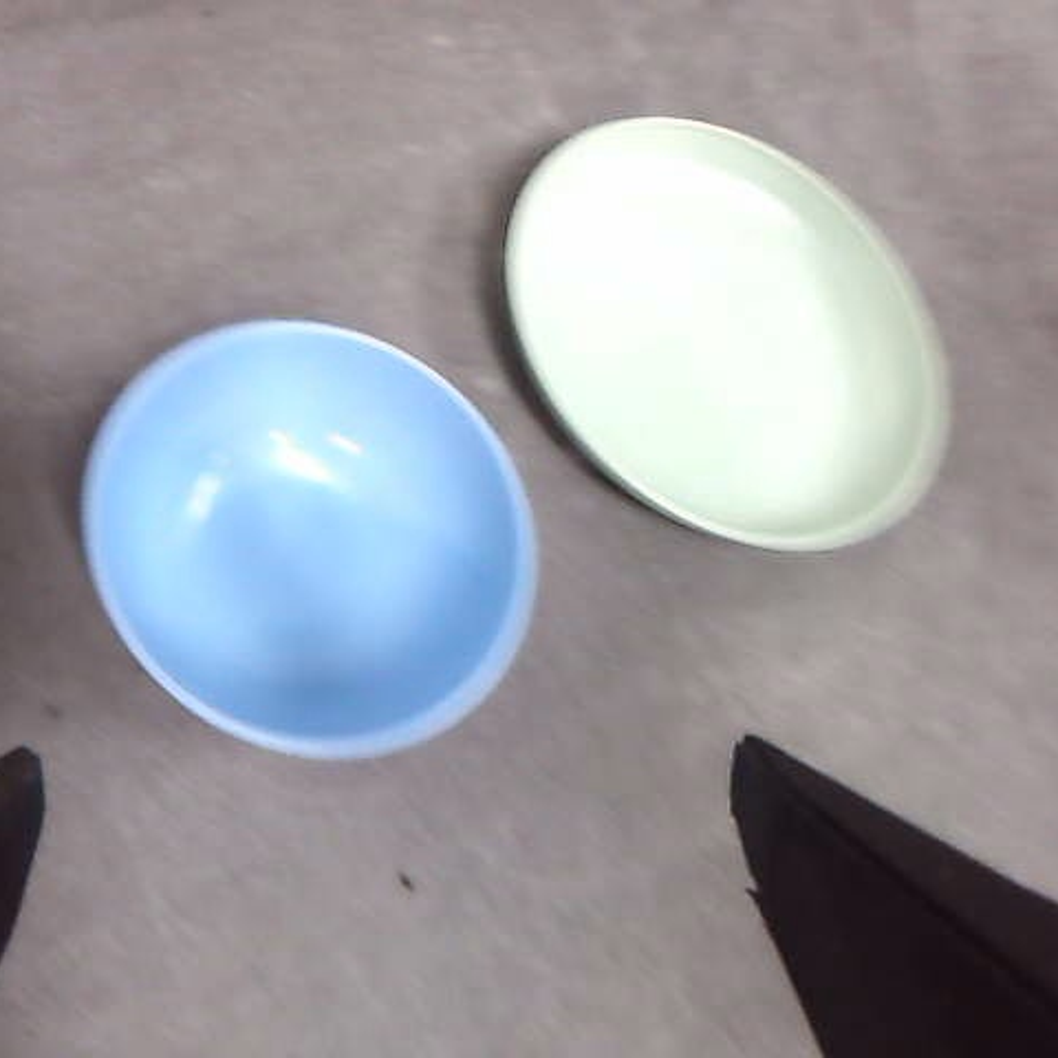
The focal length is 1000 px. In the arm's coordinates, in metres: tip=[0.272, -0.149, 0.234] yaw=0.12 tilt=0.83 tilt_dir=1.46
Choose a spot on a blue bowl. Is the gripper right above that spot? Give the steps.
Blue bowl: pixel (309, 519)
Where the gripper would land: (225, 915)
Gap right in the image ≈ 0.018 m
Gap up in the image ≈ 0.129 m
Image right, in the arm's axes = (cos(yaw), sin(yaw)) = (cos(0.12), sin(0.12)) = (0.993, 0.120)
Image up, in the arm's axes = (-sin(yaw), cos(yaw)) = (-0.120, 0.993)
Move = gap right × image right + gap up × image up = 0.018 × (0.993, 0.120) + 0.129 × (-0.120, 0.993) = (0.002, 0.130) m
Goal = tip + move = (0.272, -0.149) + (0.002, 0.130) = (0.274, -0.019) m
Length of the move = √(0.002² + 0.130²) = 0.130 m
Lined up (within 0.02 m)? 0.130 ≥ 0.02, so no
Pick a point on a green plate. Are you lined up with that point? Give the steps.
Green plate: pixel (730, 340)
Where the gripper would land: (225, 915)
Gap right in the image ≈ 0.202 m
Gap up in the image ≈ 0.239 m
Image right, in the arm's axes = (cos(yaw), sin(yaw)) = (cos(0.12), sin(0.12)) = (0.993, 0.120)
Image up, in the arm's axes = (-sin(yaw), cos(yaw)) = (-0.120, 0.993)
Move = gap right × image right + gap up × image up = 0.202 × (0.993, 0.120) + 0.239 × (-0.120, 0.993) = (0.172, 0.262) m
Goal = tip + move = (0.272, -0.149) + (0.172, 0.262) = (0.444, 0.113) m
Length of the move = √(0.172² + 0.262²) = 0.313 m
Lined up (within 0.02 m)? 0.313 ≥ 0.02, so no
